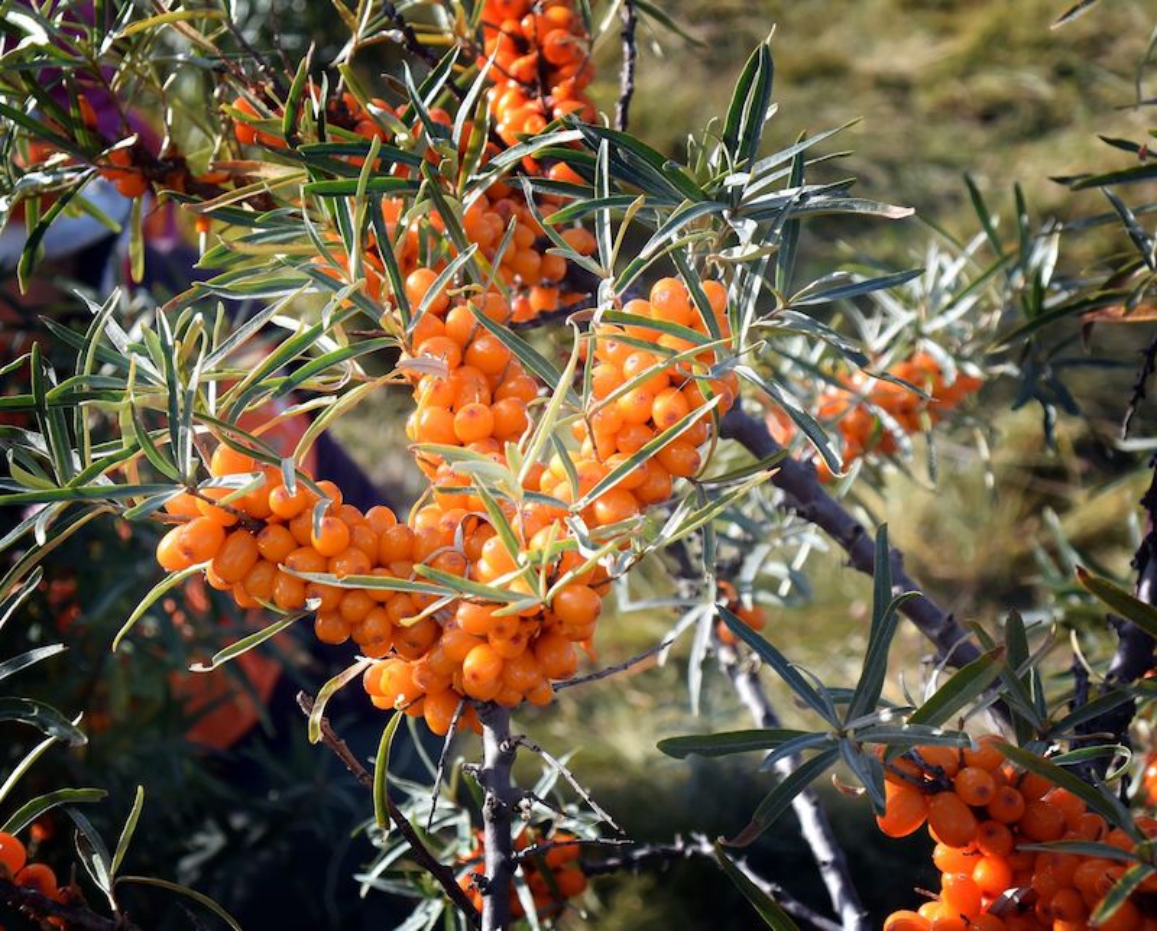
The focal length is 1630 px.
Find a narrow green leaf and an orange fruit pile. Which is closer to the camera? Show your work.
Narrow green leaf: at (728, 742), depth: about 31.9 cm
Orange fruit pile: at (887, 401), depth: about 51.5 cm
Compare the depths: 31.9 < 51.5
Closer: narrow green leaf
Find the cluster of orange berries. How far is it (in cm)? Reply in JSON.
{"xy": [647, 399], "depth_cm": 31.9}
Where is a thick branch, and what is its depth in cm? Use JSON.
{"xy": [849, 534], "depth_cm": 41.2}
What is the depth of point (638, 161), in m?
0.335
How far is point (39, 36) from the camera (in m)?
0.359
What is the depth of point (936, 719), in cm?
31.3
